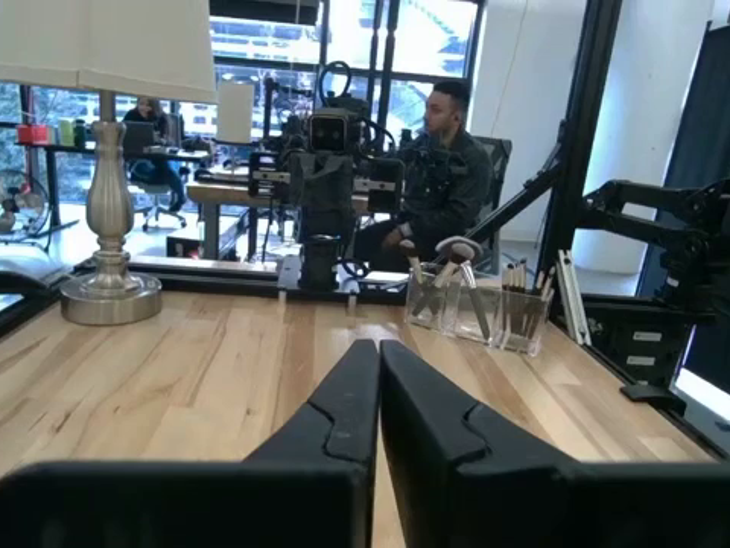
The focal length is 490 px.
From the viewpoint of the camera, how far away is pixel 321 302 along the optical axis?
2.545 feet

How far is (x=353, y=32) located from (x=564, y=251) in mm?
3310

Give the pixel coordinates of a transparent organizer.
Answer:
(484, 311)

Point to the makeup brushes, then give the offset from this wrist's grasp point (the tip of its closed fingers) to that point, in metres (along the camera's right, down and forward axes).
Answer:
(467, 273), offset (0.135, -0.021, 0.572)

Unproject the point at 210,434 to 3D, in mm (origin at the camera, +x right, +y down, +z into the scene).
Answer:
(-132, 137, 412)

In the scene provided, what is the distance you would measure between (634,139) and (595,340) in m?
3.130

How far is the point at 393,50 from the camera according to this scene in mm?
3615

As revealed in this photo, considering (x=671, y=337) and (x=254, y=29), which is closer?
(x=671, y=337)

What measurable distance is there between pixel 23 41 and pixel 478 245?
1.905 feet

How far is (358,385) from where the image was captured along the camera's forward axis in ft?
0.264

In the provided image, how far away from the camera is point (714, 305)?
0.820 m

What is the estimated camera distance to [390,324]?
2.325 ft

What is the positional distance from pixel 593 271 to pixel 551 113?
3.961 ft

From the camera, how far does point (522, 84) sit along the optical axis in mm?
3668

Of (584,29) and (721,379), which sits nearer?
(584,29)

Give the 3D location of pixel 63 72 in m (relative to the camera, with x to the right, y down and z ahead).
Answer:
(-0.290, -0.194, 0.454)

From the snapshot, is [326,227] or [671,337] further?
[671,337]

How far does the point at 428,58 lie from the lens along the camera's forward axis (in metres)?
3.649

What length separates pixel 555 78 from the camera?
365.7 centimetres
